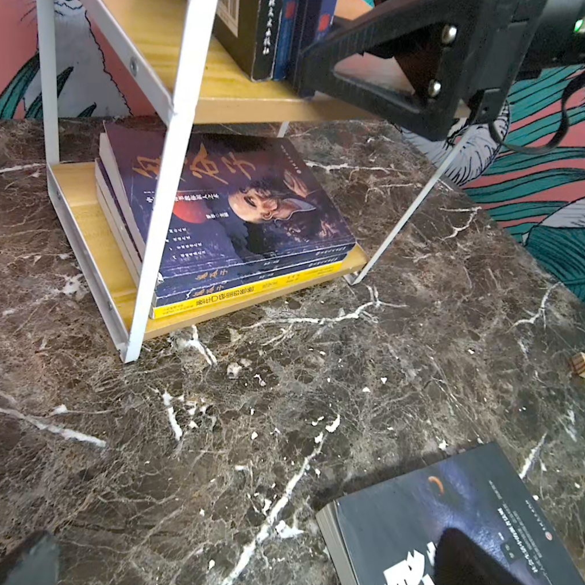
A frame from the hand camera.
### is the yellow book at (290,278) down or up from the black wolf-eye book at (382,525) in the frame
A: down B: up
B

### In the photo, is the black wolf-eye book at (382,525) right or left of the yellow book at (290,278)?
A: right B: left
A

